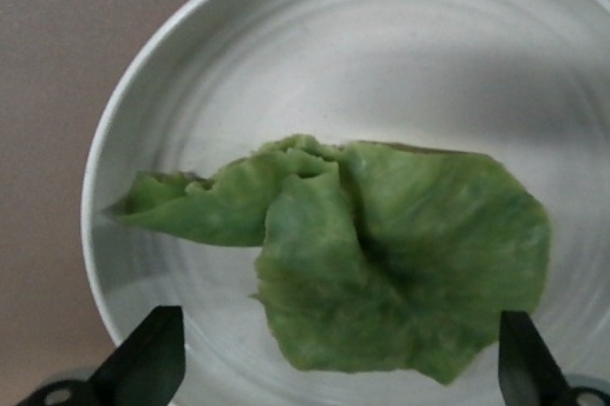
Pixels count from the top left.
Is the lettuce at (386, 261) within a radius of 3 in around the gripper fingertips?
Yes
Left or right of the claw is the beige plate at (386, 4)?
Right
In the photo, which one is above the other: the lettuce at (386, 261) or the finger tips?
The lettuce at (386, 261)
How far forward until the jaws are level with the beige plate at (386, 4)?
Approx. 0.5 in
